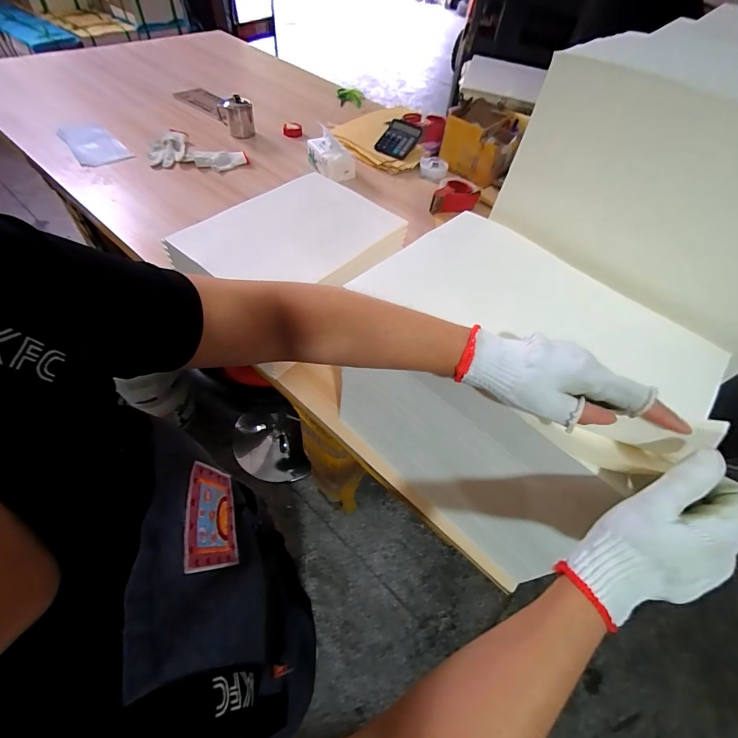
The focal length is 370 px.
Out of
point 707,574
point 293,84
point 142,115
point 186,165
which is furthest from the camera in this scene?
point 293,84

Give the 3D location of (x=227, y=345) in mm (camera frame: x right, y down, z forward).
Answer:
(-125, -21, 327)

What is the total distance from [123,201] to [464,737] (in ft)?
4.19

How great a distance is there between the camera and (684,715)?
3.687 ft

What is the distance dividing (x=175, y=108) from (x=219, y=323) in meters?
1.50

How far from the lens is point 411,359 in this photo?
345 millimetres

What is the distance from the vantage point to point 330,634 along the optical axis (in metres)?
1.15

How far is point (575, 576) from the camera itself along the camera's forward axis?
272 millimetres

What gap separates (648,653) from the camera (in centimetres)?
121.9

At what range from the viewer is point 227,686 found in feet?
0.78

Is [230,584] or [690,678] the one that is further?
[690,678]

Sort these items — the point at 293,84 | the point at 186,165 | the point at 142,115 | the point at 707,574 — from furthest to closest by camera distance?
the point at 293,84 > the point at 142,115 > the point at 186,165 > the point at 707,574

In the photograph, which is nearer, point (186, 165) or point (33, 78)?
point (186, 165)

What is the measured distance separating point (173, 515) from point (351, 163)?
1172 mm

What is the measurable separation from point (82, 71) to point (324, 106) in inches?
37.75

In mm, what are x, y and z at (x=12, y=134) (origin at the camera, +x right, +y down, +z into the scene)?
(-1094, -722, 1135)

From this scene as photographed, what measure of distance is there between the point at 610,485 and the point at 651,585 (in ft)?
0.26

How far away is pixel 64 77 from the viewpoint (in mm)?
1427

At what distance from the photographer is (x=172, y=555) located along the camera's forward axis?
255 millimetres

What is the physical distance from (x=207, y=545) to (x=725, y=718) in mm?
1665

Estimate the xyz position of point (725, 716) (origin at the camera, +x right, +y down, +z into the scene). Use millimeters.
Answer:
(1047, 1021, 1086)

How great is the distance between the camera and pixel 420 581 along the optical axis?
1270mm

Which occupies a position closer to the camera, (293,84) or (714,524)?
(714,524)
